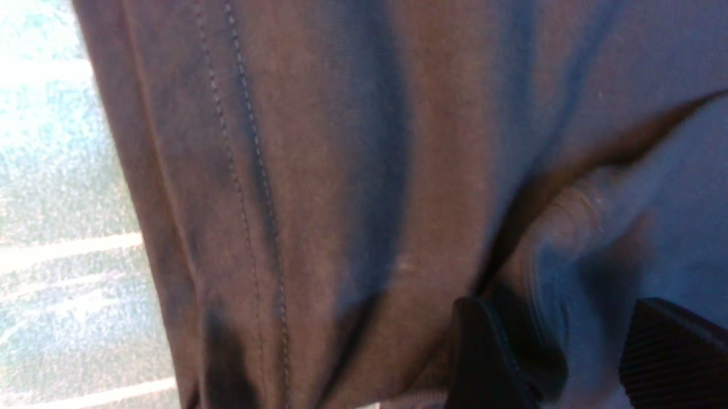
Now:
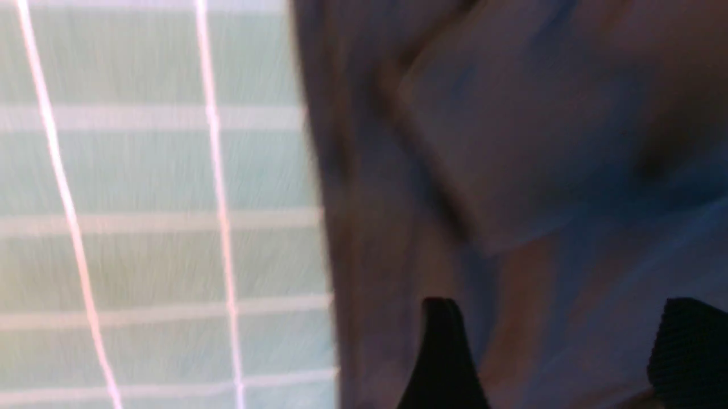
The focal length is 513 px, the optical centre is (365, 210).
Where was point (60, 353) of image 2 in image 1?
out of view
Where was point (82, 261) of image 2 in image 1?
out of view
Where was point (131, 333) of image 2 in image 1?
out of view
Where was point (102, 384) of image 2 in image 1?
out of view
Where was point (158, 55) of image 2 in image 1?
out of view
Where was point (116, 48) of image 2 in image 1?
out of view
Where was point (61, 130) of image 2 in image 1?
out of view
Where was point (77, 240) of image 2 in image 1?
out of view
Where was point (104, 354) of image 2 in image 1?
out of view
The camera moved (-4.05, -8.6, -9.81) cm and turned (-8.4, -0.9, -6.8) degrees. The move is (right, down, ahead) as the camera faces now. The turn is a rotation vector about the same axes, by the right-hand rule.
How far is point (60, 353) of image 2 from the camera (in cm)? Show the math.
Same point in image 1: out of view, so can't triangulate
Depth by eye ≈ 18.6 cm
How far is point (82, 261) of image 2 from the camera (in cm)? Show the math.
Same point in image 1: out of view, so can't triangulate
Depth by eye ≈ 17.0 cm
